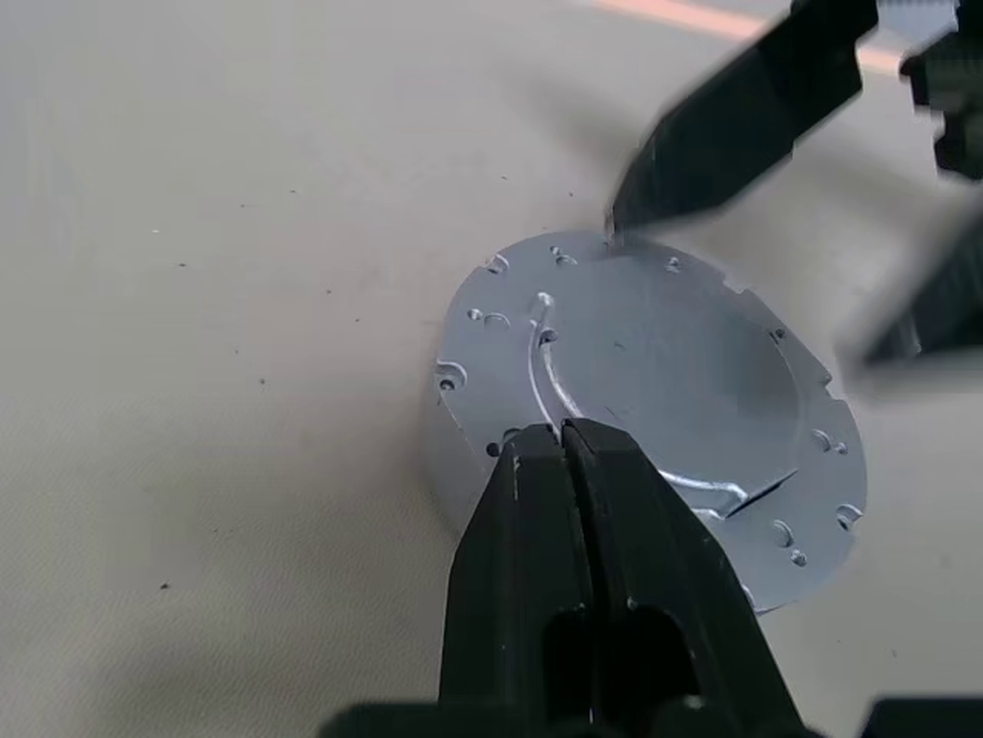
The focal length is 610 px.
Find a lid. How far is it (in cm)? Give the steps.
Location: (652, 400)
Endpoints: (436, 352), (865, 473)
Size in the image = sqrt((865 - 436)^2 + (473 - 352)^2) = 446 px
Physical size: about 10.0 cm
Depth = focal length * physical size / size in the image = 610 * 10.0 / 446 = 13.7 cm
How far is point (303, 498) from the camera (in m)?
0.127
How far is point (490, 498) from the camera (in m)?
0.077
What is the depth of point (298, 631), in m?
0.113
